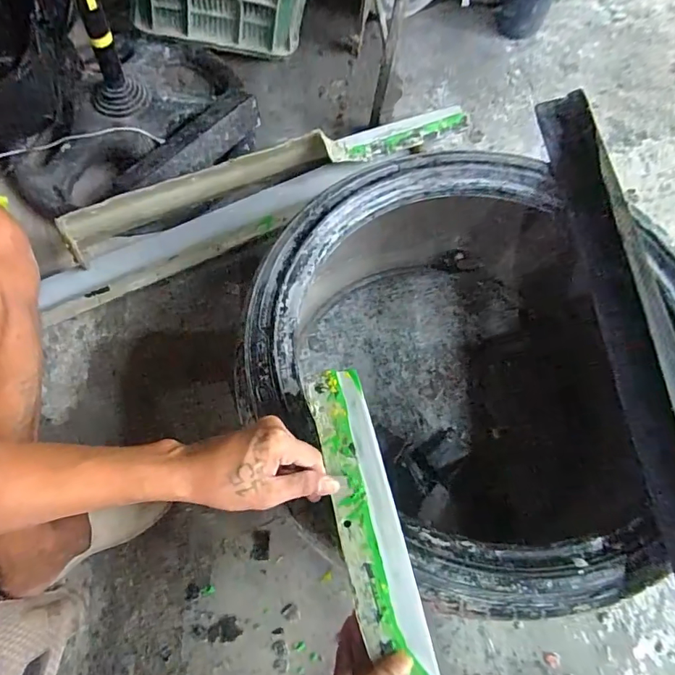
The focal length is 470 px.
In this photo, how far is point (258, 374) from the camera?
0.54 meters

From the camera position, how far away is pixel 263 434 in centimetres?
37.3

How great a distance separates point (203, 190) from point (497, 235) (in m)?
0.49

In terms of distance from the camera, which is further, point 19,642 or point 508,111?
point 508,111

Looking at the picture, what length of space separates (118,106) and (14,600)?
0.85 meters

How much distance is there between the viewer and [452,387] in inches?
31.96

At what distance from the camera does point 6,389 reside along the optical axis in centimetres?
40.4

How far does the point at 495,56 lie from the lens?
45.91 inches

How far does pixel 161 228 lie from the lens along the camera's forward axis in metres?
0.87

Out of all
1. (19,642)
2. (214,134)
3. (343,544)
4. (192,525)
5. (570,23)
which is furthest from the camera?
(570,23)

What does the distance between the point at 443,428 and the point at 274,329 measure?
35.4 centimetres

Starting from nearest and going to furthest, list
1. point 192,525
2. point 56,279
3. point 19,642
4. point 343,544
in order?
point 343,544 < point 19,642 < point 192,525 < point 56,279

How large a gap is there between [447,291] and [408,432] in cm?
27.1

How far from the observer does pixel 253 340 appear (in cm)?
55.4

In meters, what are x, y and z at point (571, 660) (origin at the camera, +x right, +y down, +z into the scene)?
(0.320, 0.451, 0.647)

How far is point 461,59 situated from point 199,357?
86.6cm

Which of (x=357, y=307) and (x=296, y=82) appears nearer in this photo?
(x=357, y=307)

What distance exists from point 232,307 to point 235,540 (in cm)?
39.4

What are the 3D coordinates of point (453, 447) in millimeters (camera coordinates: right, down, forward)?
(174, 175, 747)

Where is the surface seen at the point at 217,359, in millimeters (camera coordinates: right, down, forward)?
(-207, 40, 784)

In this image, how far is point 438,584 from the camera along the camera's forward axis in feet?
1.51

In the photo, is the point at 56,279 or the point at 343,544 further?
the point at 56,279

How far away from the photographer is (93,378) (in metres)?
0.74
